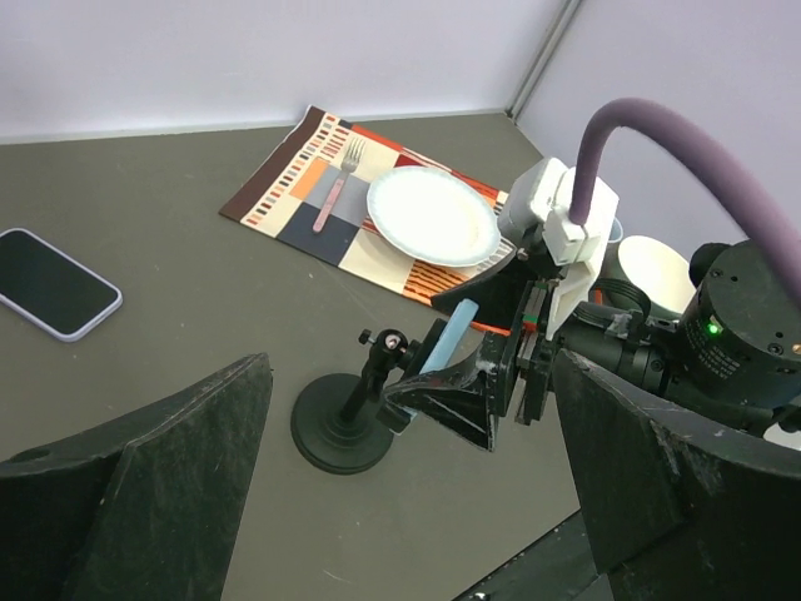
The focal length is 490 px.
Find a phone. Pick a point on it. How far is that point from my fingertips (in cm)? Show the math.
Where the fingertips would meet: at (410, 364), depth ≈ 14.9 cm
Phone: at (45, 284), depth ≈ 51.0 cm
Ahead = object depth − fingertip depth = 51.0 − 14.9 = 36.1 cm
Right of the fingertips ≈ -38.2 cm
Down from the fingertips ≈ -3.7 cm
Straight-line distance = √(ahead² + right² + down²) = √(36.1² + (-38.2)² + (-3.7)²) = 52.7 cm
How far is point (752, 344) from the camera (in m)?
0.183
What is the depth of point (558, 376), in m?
0.143
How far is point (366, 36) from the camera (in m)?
0.787
